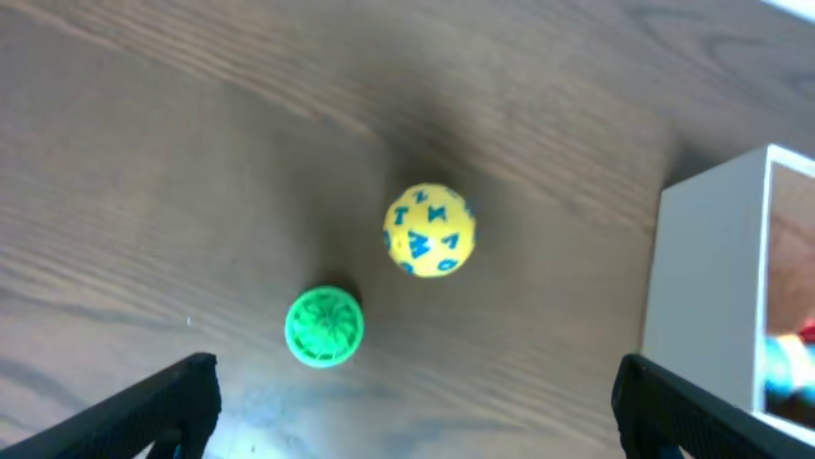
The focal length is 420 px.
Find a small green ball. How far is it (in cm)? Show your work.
Pixel: (324, 327)
Edge pixels: (324, 286), (324, 367)
Size in pixels = 367 - 286 = 81 px
Real size ≈ 5.3 cm
Distance = focal length × real size / size in pixels = 420 × 5.3 / 81 = 27.5 cm
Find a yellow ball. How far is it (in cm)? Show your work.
Pixel: (428, 230)
Edge pixels: (429, 184), (429, 277)
Size in pixels = 277 - 184 = 93 px
Real size ≈ 6.2 cm
Distance = focal length × real size / size in pixels = 420 × 6.2 / 93 = 28.0 cm
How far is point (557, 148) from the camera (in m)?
0.37
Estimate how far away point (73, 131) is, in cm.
29.6
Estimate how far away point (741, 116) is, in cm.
43.0
